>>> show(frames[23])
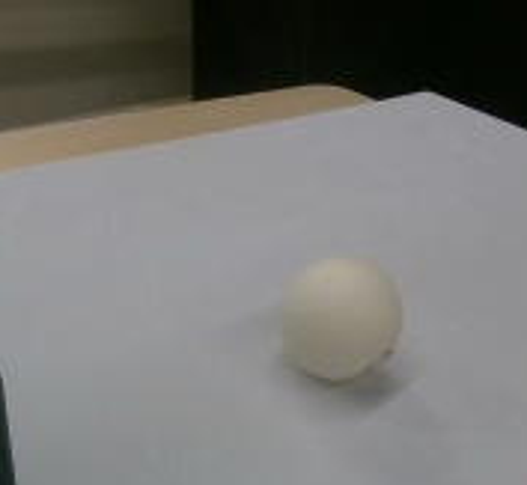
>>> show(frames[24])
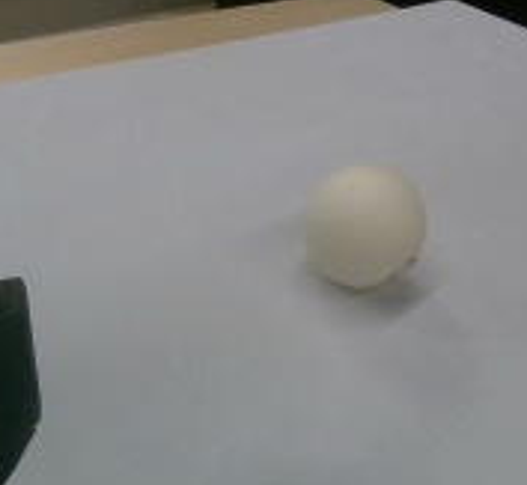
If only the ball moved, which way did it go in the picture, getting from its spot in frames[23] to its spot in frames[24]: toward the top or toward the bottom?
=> toward the top
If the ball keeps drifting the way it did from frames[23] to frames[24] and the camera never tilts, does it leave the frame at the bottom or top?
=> top
